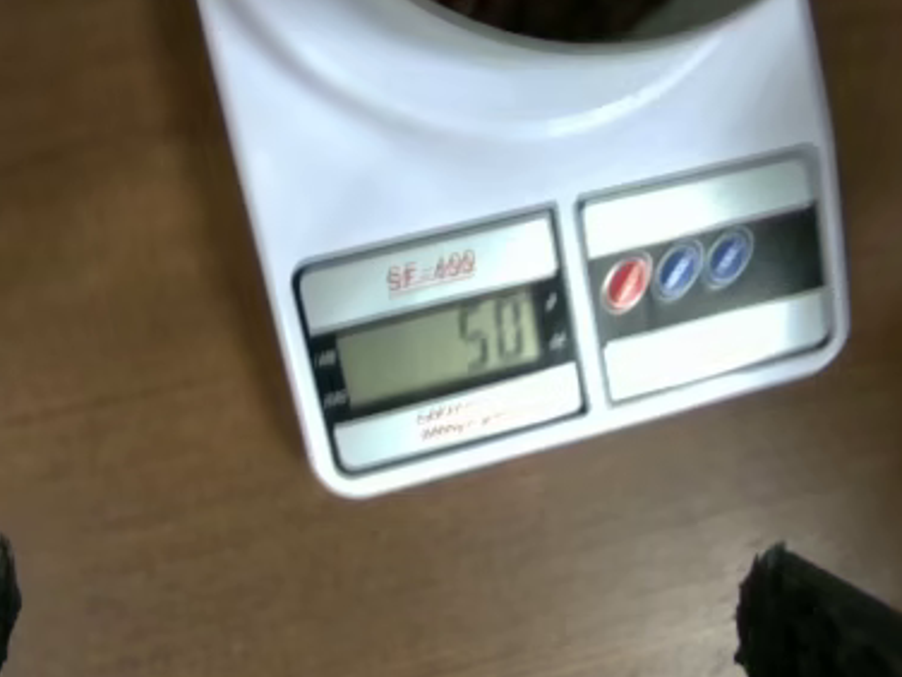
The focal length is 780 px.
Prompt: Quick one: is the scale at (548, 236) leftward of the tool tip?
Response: Nope

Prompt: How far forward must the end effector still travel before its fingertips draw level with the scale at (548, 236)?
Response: 11.7 centimeters

